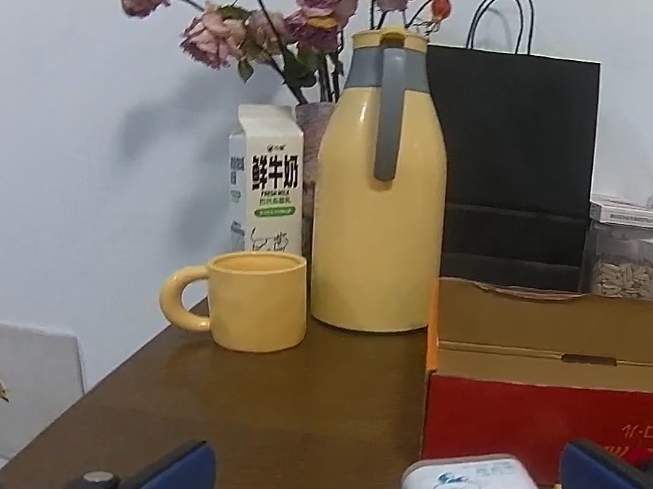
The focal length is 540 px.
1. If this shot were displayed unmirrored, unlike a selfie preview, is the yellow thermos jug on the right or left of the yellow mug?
Right
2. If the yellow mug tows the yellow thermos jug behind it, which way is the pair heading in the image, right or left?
Left
